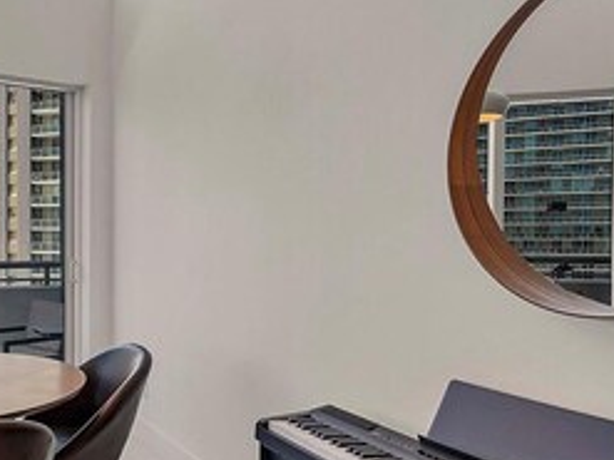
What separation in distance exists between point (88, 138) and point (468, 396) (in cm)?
340

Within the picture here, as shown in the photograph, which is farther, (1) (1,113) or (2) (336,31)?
(1) (1,113)

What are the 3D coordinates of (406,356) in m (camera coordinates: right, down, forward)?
(0.30, 0.44, 2.44)

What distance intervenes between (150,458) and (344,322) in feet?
6.23

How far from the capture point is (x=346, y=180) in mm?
2701

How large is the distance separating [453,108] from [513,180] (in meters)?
0.32

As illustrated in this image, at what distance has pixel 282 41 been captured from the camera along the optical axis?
3069mm

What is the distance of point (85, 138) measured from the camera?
15.2 feet

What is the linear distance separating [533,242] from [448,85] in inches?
22.6

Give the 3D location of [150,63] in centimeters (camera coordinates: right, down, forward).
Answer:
(-103, -108, 423)

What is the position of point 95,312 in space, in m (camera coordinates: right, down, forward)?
(-1.54, 0.60, 4.60)

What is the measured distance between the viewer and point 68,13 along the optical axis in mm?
4476

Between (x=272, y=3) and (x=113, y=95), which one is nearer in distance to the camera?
(x=272, y=3)

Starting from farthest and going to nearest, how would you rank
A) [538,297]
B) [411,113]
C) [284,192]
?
1. [284,192]
2. [411,113]
3. [538,297]

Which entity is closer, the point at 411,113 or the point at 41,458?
the point at 41,458

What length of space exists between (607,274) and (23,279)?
374 cm

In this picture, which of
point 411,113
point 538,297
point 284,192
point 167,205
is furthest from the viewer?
point 167,205

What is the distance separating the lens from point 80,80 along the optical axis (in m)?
4.54

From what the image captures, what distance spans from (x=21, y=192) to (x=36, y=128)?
1.62 feet

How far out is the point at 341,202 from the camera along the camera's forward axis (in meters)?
2.72

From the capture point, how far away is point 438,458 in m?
2.03

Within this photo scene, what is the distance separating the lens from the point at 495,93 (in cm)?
219

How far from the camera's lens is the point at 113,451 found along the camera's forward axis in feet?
7.78
